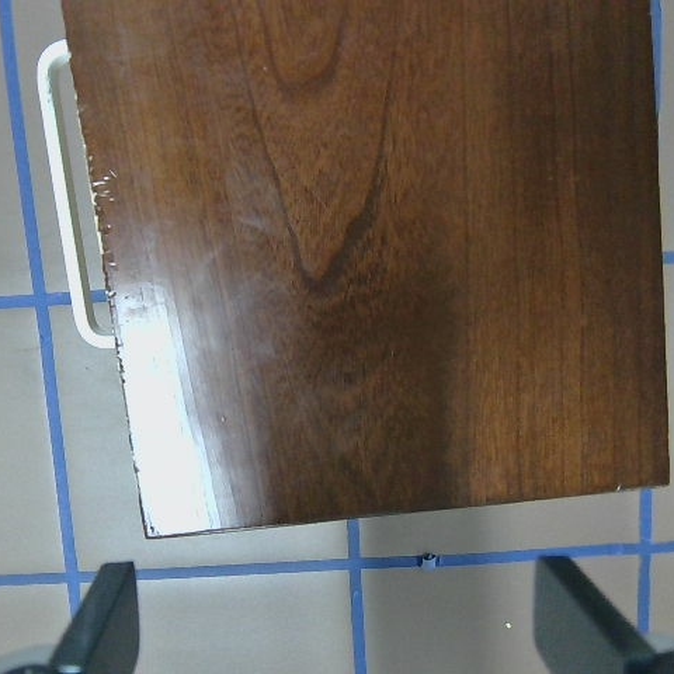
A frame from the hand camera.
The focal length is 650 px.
Prompt: For the metal handle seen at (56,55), what's the left/right correction for the gripper? No need to be exact. Write numbers in words.
Response: left thirteen centimetres

Prompt: Tell me the along-axis distance from the gripper's tips to the metal handle. No need to be exact. Write numbers in words.
Response: twenty-one centimetres

